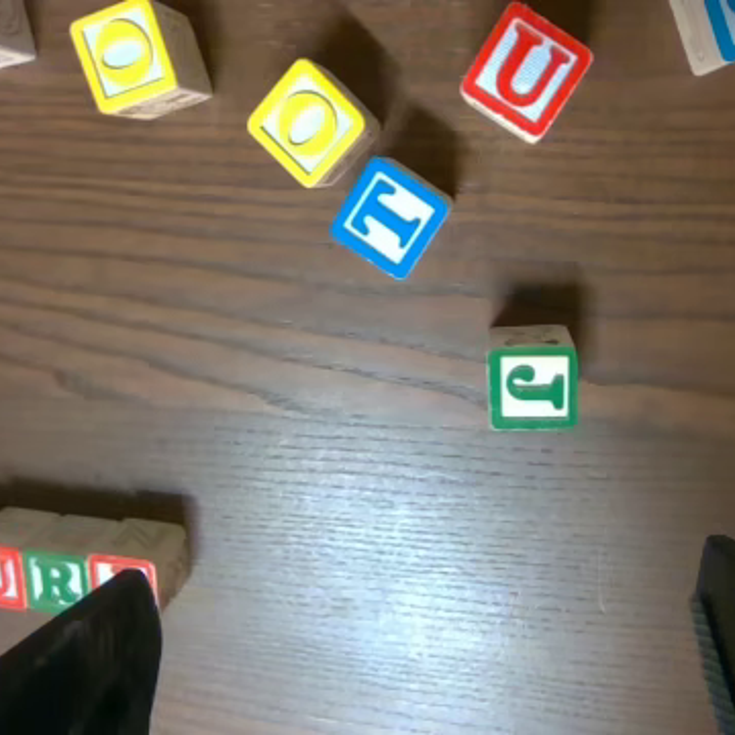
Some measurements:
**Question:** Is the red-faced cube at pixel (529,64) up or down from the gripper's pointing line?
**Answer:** It's up.

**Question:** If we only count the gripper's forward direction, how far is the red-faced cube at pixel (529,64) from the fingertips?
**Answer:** Close to 147 mm.

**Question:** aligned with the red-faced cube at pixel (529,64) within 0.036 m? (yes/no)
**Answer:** No.

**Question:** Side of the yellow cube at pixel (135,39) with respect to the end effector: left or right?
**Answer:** left

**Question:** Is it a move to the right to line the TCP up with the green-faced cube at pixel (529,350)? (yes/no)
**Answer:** Yes.

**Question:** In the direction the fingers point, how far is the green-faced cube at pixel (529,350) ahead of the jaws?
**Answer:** Looks like 135 mm.

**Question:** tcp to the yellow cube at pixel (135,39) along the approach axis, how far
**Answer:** Around 164 mm to go.

